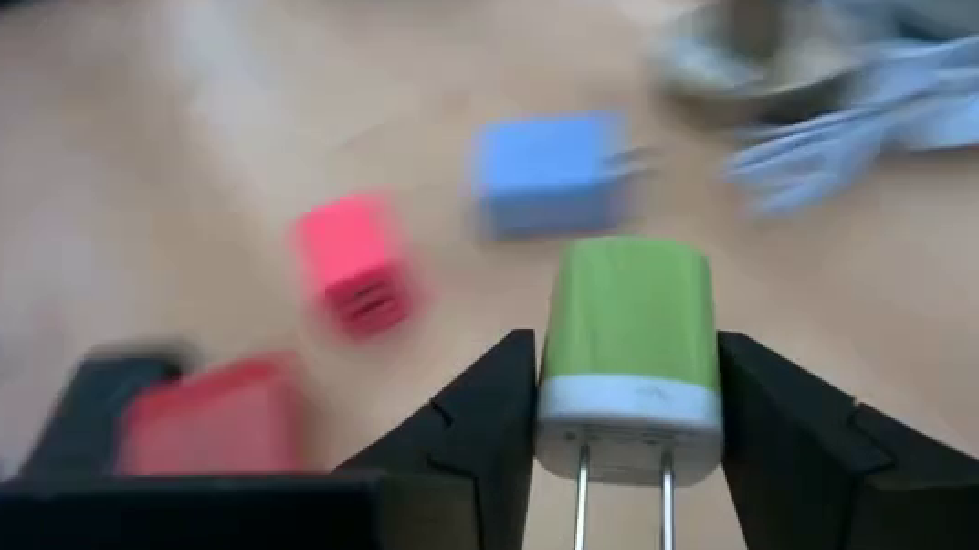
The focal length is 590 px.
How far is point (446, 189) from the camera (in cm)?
26.5
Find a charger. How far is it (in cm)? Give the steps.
Location: (629, 388)
Opposite edges: (540, 396), (720, 405)
Apparent size = √((720 − 540)² + (405 − 396)²) = 180 px
Actual size ≈ 2.5 cm
Distance from the camera = focal length × actual size ÷ apparent size = 590 × 2.5 ÷ 180 = 8.2 cm
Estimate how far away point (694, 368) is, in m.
0.08
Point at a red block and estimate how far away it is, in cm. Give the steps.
Location: (349, 251)
Opposite edges: (333, 204), (374, 331)
Apparent size = √((374 − 333)² + (331 − 204)²) = 133 px
Actual size ≈ 4.8 cm
Distance from the camera = focal length × actual size ÷ apparent size = 590 × 4.8 ÷ 133 = 21.3 cm
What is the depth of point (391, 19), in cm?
36.6
